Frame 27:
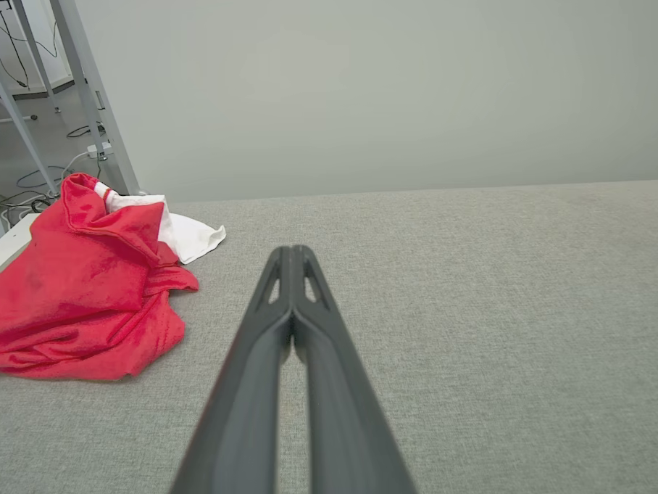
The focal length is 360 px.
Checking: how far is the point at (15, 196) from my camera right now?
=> Approx. 1175mm
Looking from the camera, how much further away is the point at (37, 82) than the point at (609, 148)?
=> Approx. 1455mm
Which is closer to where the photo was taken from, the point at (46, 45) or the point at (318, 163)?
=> The point at (318, 163)
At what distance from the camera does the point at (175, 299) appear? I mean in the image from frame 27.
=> Approx. 306mm
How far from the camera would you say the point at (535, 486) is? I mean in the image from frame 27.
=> Approx. 211mm
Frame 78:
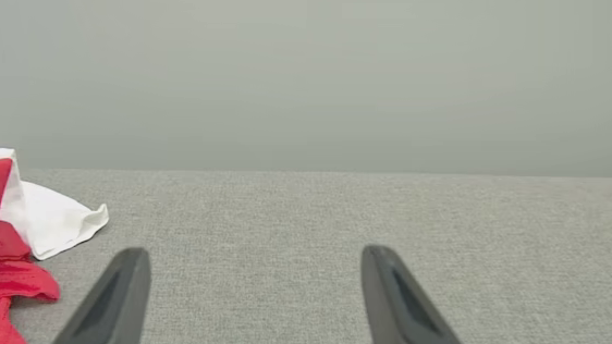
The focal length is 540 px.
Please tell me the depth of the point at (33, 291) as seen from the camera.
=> Approx. 281mm
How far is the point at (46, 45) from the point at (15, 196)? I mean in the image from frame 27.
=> Approx. 1599mm
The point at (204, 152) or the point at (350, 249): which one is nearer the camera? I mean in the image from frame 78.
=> The point at (350, 249)
